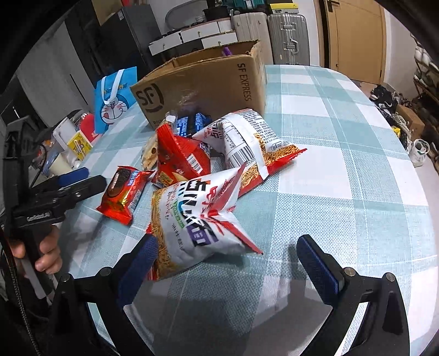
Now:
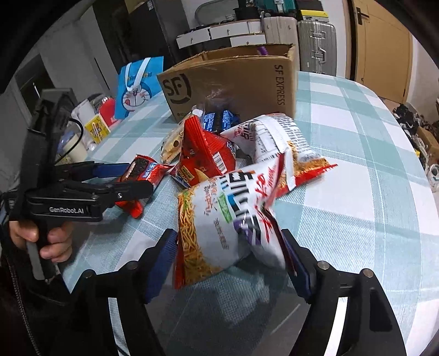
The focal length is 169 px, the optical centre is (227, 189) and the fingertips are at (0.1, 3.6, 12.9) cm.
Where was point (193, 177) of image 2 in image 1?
[172, 180]
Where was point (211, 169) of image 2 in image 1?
[187, 170]
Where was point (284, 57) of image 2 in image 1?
[246, 55]
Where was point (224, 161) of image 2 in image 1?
[199, 162]
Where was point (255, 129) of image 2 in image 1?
[222, 127]
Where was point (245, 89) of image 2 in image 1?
[213, 90]
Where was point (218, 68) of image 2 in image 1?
[186, 74]
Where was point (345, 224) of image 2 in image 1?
[322, 205]
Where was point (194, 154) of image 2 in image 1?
[169, 159]
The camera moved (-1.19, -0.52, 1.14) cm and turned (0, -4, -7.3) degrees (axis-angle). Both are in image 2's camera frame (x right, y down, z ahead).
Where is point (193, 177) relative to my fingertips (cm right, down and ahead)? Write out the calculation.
In image 1: (172, 180)
Lens distortion: small
Without the rotation = (172, 180) rotated by (0, 4, 7.3) degrees = (186, 174)
Disparity in x = 186 - 193 = -7 px, too small to triangulate
Depth ≈ 15.2 cm
Right of the camera = (x - centre x) × depth / focal length = (193 - 227) × 15.2 / 169 = -3.1 cm
Down from the camera = (y - centre y) × depth / focal length = (177 - 189) × 15.2 / 169 = -1.1 cm
From the fingertips = (right, down, depth) - fingertips = (-3.1, -1.1, 15.2) - (0.1, 3.6, 12.9) = (-3.2, -4.7, 2.3) cm
Would the fingertips close on that exact spot? no
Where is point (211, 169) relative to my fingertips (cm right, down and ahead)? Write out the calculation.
In image 1: (187, 170)
Lens distortion: too large to triangulate
Depth ≈ 14.2 cm
Right of the camera = (x - centre x) × depth / focal length = (211 - 227) × 14.2 / 169 = -1.3 cm
Down from the camera = (y - centre y) × depth / focal length = (169 - 189) × 14.2 / 169 = -1.7 cm
From the fingertips = (right, down, depth) - fingertips = (-1.3, -1.7, 14.2) - (0.1, 3.6, 12.9) = (-1.4, -5.3, 1.3) cm
Would the fingertips close on that exact spot? no
